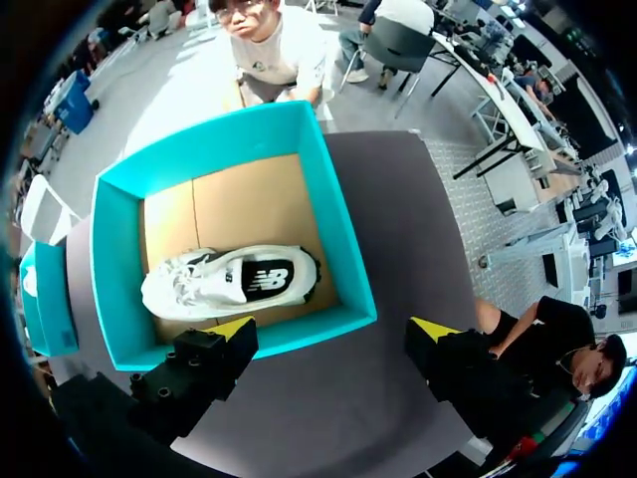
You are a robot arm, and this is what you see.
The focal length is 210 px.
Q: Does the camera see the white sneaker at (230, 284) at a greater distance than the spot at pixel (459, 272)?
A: no
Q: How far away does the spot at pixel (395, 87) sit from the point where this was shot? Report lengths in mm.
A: 1570
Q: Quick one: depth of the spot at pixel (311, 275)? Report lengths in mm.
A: 238
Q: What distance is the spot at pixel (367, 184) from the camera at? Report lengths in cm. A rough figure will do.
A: 40
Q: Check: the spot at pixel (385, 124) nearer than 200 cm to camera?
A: yes
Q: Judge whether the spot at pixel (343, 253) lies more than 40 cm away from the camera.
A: no
